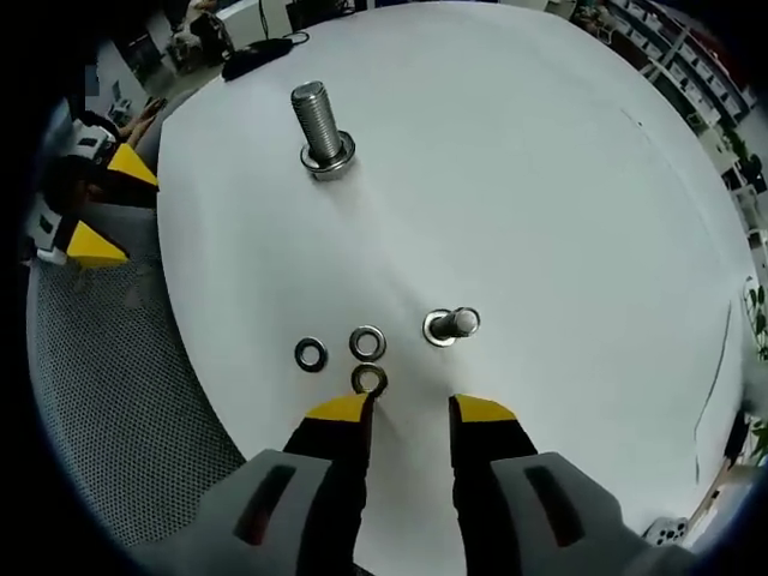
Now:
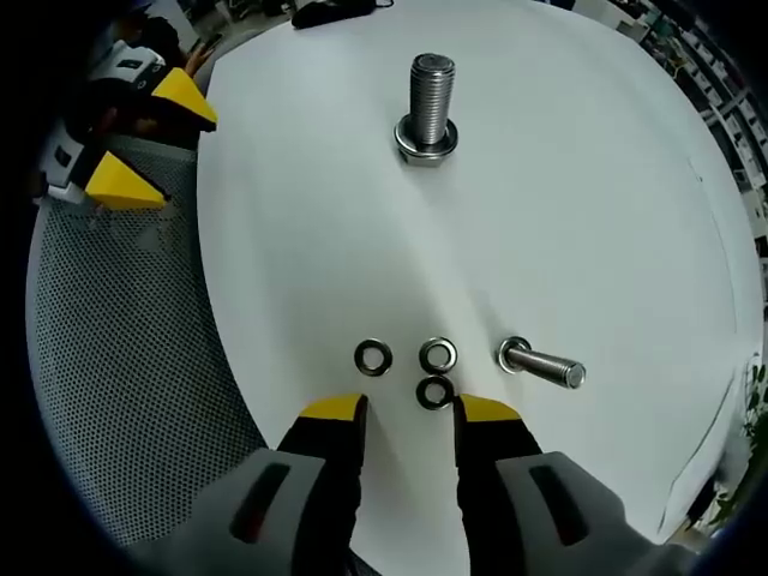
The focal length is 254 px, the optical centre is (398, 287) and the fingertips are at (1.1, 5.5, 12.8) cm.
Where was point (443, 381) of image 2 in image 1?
[375, 367]
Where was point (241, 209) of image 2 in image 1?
[194, 250]
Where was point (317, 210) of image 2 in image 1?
[250, 237]
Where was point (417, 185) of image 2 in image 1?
[329, 197]
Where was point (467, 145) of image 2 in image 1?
[374, 150]
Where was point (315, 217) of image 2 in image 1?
[249, 243]
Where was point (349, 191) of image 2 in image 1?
[273, 215]
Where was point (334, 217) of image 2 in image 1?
[264, 240]
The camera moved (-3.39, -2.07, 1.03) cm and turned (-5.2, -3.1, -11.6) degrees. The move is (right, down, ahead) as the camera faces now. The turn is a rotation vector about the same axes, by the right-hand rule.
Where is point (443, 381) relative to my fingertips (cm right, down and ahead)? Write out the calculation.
Same point in image 1: (375, 367)
Lens distortion: small
Without the rotation = (375, 367) rotated by (5.2, 3.1, 11.6) degrees = (376, 337)
Disparity in x = 376 - 443 = -67 px
Pixels from centre = 376 - 398 = -22 px
Depth = (focal length * move right - pixels from centre * move ahead) / disparity = (254 * (-3.39) - (-22) * 1.03) / (-67) = (-861.06 - (-22.66)) / (-67) = -838.4 / (-67) = 12.5 cm
Right of the camera: about 2.3 cm
Down from the camera: about 4.9 cm
Offset = (right, down, depth) - fingertips = (2.3, 4.9, 12.5) - (1.1, 5.5, 12.8) = (1.2, -0.6, -0.3) cm
If I closed now, would that point be between the fingertips? yes
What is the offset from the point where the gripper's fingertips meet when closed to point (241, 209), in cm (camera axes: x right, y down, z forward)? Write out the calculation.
Same point in image 1: (194, 250)
Lens distortion: too large to triangulate
Estimated depth: about 14.1 cm
Right of the camera: about -10.6 cm
Down from the camera: about -5.2 cm
Offset = (right, down, depth) - fingertips = (-10.6, -5.2, 14.1) - (1.1, 5.5, 12.8) = (-11.7, -10.7, 1.3) cm
If I closed now, would that point be between the fingertips? no
